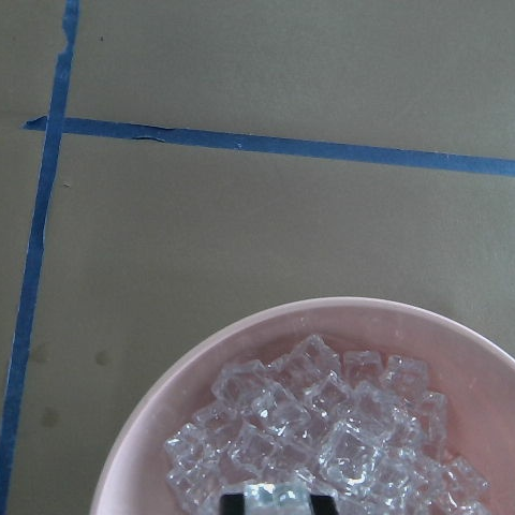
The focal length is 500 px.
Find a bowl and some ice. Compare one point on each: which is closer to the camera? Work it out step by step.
Bowl: pixel (509, 428), depth ~ 22.4 cm
Ice: pixel (364, 365), depth ~ 25.4 cm
Compare the depths: 22.4 < 25.4
Closer: bowl
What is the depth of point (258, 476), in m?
0.24
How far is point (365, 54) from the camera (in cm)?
31.5
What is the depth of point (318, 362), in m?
0.25
